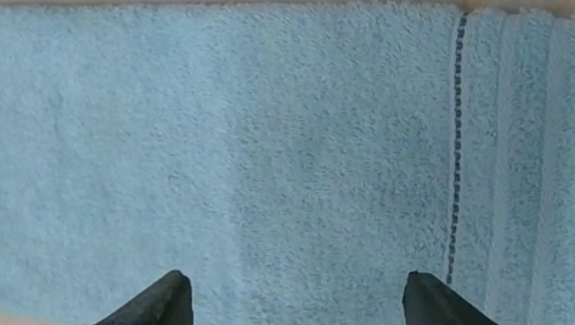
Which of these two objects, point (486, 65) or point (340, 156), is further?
point (340, 156)

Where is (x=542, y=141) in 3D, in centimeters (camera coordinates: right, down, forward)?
(8.4, -0.7, 20.0)

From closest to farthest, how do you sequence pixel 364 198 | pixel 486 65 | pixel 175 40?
1. pixel 486 65
2. pixel 364 198
3. pixel 175 40

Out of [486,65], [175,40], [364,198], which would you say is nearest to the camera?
[486,65]

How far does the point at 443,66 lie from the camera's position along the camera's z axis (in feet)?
0.696

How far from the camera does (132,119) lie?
0.277 m

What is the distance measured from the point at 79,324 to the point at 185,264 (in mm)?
77

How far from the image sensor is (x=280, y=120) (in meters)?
0.244

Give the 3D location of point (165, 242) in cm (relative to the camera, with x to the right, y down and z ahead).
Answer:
(-5.4, 3.6, 27.9)

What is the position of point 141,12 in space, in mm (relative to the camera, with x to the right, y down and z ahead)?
(-61, -63, 266)

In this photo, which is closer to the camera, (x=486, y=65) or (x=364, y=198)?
(x=486, y=65)

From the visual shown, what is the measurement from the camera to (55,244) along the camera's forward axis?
0.309 meters

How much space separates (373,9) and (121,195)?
0.143 metres

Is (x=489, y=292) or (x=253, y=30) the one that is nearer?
(x=489, y=292)

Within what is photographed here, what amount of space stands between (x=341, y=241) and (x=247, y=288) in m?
0.050

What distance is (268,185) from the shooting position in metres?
0.251

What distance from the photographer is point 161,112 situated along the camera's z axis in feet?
0.885

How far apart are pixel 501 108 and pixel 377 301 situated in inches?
3.40

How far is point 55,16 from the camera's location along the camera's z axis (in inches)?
11.32

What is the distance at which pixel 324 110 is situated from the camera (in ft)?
0.771

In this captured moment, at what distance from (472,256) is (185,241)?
4.90 inches

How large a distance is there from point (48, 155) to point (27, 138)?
0.015 m

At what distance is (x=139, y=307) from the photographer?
0.116 meters
